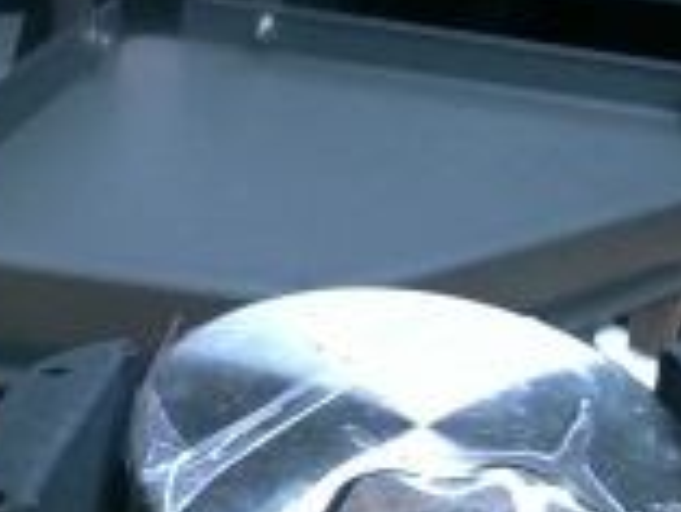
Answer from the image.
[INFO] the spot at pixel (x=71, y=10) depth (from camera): 338mm.
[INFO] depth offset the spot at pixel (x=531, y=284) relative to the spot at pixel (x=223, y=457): 98mm.
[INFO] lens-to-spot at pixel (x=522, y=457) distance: 85mm.
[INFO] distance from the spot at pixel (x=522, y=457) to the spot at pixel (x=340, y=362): 22mm.
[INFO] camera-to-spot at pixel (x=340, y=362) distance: 98mm.
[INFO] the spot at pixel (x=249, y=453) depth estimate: 85mm.
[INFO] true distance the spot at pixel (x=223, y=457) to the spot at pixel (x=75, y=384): 16mm.
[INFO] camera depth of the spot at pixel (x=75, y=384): 88mm.
